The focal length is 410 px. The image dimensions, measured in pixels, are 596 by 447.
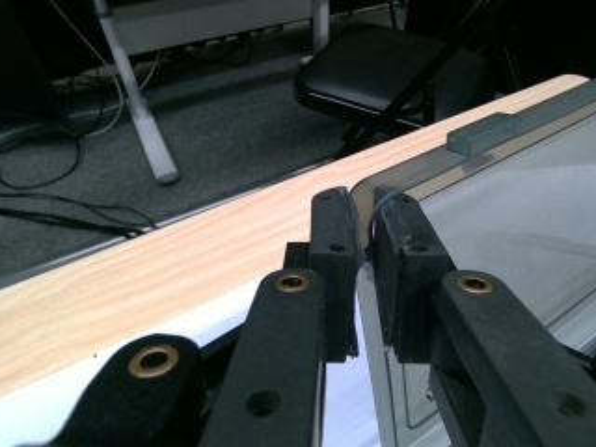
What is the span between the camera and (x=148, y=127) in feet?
4.823

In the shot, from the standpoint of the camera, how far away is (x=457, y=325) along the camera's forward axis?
0.062 metres

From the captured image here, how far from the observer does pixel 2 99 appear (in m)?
1.340

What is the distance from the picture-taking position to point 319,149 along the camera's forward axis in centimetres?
141.9

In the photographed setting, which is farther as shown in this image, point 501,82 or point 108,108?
point 108,108

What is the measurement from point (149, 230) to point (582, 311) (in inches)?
44.88

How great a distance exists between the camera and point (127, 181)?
1335 mm

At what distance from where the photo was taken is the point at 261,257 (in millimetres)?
314

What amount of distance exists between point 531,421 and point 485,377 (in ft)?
0.034

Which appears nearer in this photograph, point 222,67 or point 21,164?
point 21,164

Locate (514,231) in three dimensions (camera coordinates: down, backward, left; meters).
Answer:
(0.003, -0.160, -0.090)

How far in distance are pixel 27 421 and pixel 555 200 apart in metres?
0.283

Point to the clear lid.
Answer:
(544, 215)

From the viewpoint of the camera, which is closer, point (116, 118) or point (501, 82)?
point (501, 82)

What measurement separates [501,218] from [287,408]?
0.134 meters

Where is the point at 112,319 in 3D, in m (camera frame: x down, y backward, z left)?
(0.065, -0.287, 0.125)

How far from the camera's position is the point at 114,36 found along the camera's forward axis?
1301 mm

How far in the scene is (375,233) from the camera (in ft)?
0.313
